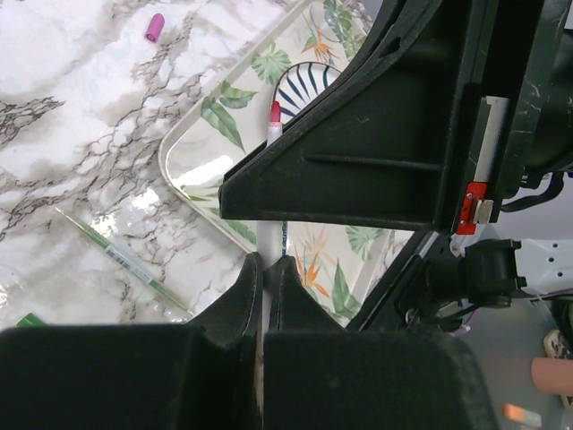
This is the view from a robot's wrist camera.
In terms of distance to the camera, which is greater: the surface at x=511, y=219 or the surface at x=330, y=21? surface at x=511, y=219
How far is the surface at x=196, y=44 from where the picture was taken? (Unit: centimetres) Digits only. 41.3
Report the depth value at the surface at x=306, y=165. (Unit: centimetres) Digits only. 12.9
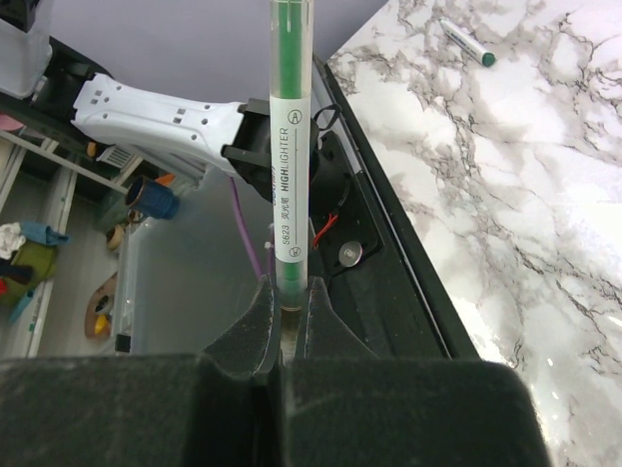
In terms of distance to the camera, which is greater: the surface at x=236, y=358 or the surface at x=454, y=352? surface at x=454, y=352
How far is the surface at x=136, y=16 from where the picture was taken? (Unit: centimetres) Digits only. 54.3
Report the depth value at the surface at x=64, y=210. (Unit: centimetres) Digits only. 208.6
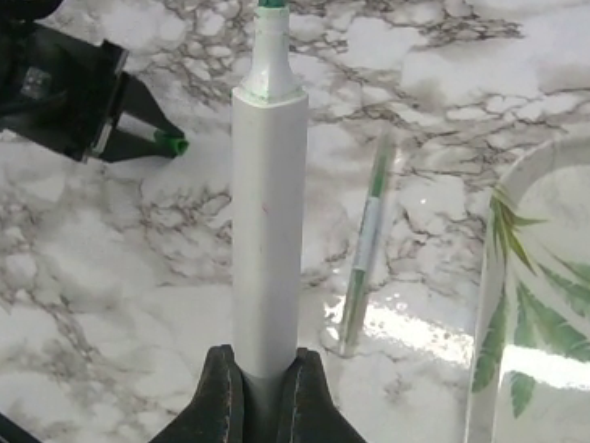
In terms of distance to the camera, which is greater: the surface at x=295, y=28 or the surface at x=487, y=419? surface at x=295, y=28
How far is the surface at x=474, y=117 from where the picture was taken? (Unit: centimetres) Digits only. 40.2
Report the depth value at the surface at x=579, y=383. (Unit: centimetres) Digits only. 31.0
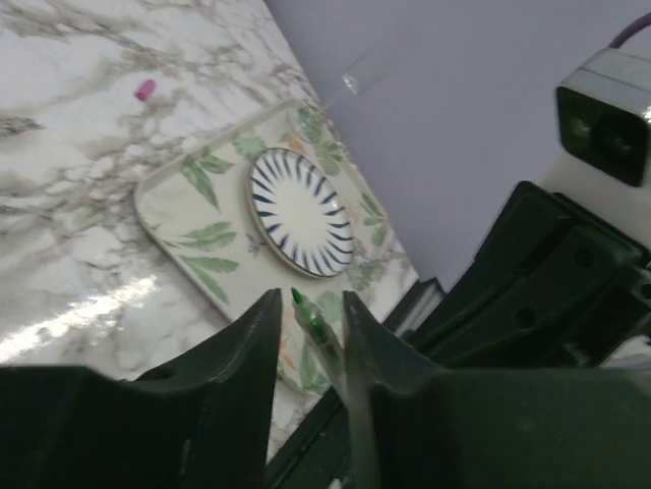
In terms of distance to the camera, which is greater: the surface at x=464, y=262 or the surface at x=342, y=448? surface at x=464, y=262
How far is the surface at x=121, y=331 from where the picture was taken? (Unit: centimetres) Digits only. 33.5
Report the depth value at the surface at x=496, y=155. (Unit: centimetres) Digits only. 74.3
